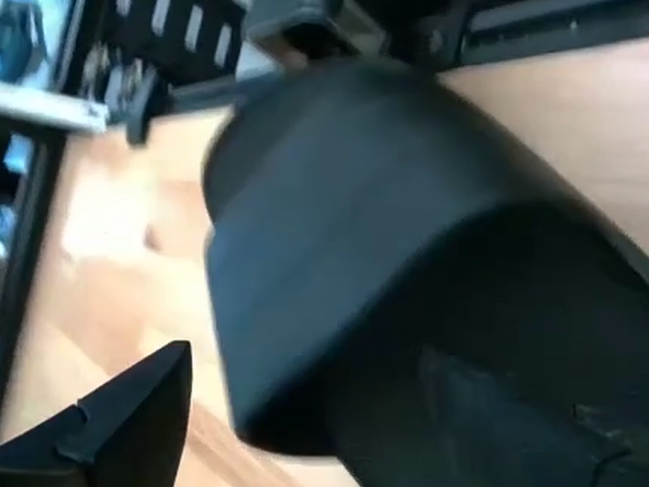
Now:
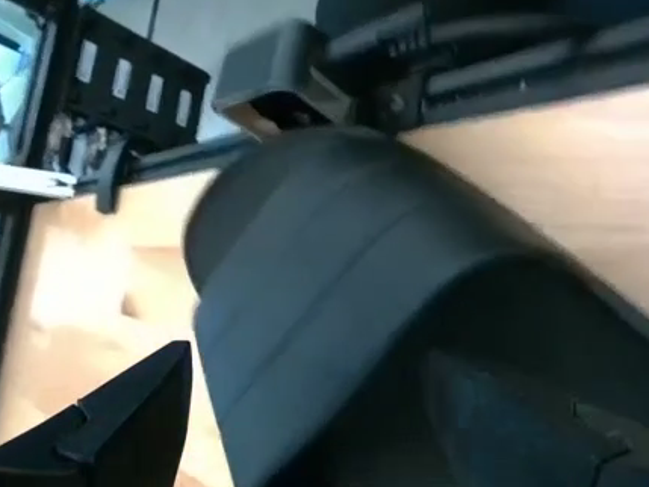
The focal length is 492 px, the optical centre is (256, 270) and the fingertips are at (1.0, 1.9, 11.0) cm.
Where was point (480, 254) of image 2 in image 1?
[491, 198]
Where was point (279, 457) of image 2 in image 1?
[275, 385]
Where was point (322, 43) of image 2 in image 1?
out of view
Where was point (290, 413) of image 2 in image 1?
[288, 345]
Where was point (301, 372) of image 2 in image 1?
[300, 306]
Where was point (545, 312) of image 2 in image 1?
[557, 264]
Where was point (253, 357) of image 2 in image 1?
[255, 289]
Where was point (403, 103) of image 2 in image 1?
[441, 40]
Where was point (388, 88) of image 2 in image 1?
[427, 23]
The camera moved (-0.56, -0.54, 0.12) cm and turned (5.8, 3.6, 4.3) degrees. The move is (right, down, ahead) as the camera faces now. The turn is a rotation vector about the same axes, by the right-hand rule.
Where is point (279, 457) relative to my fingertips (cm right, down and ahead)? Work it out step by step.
In image 1: (275, 385)
Lens distortion: small
Without the rotation = (275, 385) rotated by (-5.8, -3.6, -4.3) degrees = (255, 438)
Parallax in x = 255 − 279 = -24 px
Pixels from centre = 255 − 256 = -1 px
Depth = (focal length × move right − pixels from centre × move ahead) / parallax = (492 × (-0.56) − (-1) × 0.12) / (-24) = (-275.52 − (-0.12)) / (-24) = -275.4 / (-24) = 11.5 cm
Right of the camera = (x − centre x) × depth / focal length = (279 − 256) × 11.5 / 492 = 0.5 cm
Down from the camera = (y − centre y) × depth / focal length = (457 − 270) × 11.5 / 492 = 4.4 cm
From the fingertips = (right, down, depth) − fingertips = (0.5, 4.4, 11.5) − (1.0, 1.9, 11.0) = (-0.5, 2.5, 0.5) cm
Between the fingers? no
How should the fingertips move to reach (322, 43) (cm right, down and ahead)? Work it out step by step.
In image 1: out of view, so can't triangulate
Depth by eye ≈ 16.6 cm
Right of the camera = (x − centre x) × depth / focal length = (322 − 256) × 16.6 / 492 = 2.2 cm
Down from the camera = (y − centre y) × depth / focal length = (43 − 270) × 16.6 / 492 = -7.7 cm
From the fingertips = (right, down, depth) − fingertips = (2.2, -7.7, 16.6) − (1.0, 1.9, 11.0) = (1.2, -9.6, 5.6) cm
Between the fingers? no
